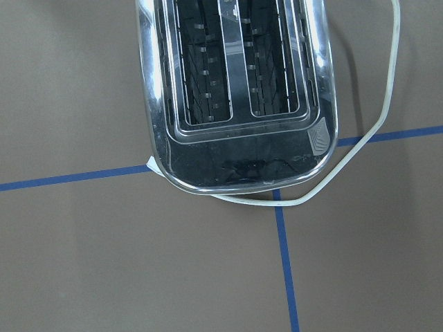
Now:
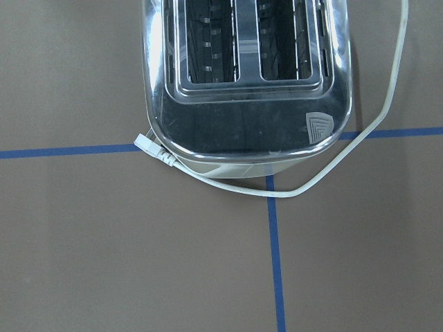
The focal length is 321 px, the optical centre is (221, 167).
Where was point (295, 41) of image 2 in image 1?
[285, 69]
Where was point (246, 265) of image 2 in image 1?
[258, 271]
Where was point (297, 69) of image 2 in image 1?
[288, 97]
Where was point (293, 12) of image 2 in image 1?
[281, 41]
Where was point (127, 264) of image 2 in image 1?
[149, 276]
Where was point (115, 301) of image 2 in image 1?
[141, 310]
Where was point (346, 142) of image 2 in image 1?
[347, 149]
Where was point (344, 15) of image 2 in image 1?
[326, 47]
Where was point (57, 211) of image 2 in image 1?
[82, 231]
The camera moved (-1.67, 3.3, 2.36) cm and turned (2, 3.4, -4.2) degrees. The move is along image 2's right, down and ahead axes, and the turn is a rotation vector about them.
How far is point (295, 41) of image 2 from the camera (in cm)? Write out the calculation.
In image 1: (285, 69)
Lens distortion: small
Corrected for the turn = (285, 69) rotated by (-2, -3.4, 4.2) degrees = (271, 86)
Disparity in y = 86 - 41 = 45 px
Pixels from centre = 86 - 167 = -81 px
Depth = (focal length * move down - pixels from centre * move ahead) / disparity = (321 * 3.3 - (-81) * 2.36) / 45 = (1059.3 - (-191.16)) / 45 = 1250.46 / 45 = 27.8 cm
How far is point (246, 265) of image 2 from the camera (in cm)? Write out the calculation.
In image 1: (258, 271)
Lens distortion: small
Corrected for the turn = (258, 271) rotated by (-2, -3.4, 4.2) degrees = (231, 285)
Disparity in y = 285 - 265 = 20 px
Pixels from centre = 285 - 167 = 118 px
Depth = (focal length * move down - pixels from centre * move ahead) / disparity = (321 * 3.3 - 118 * 2.36) / 20 = (1059.3 - 278.48) / 20 = 780.82 / 20 = 39.0 cm
